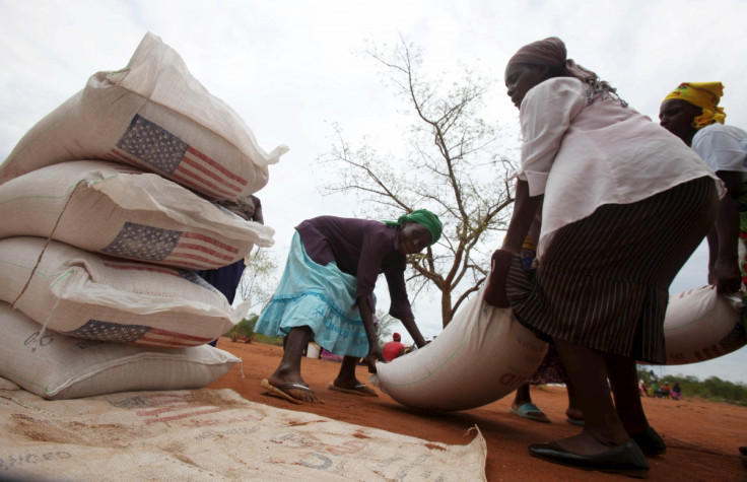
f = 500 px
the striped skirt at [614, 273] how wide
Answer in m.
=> 0.50m
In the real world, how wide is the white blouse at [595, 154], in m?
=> 0.55m
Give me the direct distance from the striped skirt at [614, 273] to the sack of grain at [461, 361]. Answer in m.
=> 0.65m
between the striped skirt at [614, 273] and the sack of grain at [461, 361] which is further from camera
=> the sack of grain
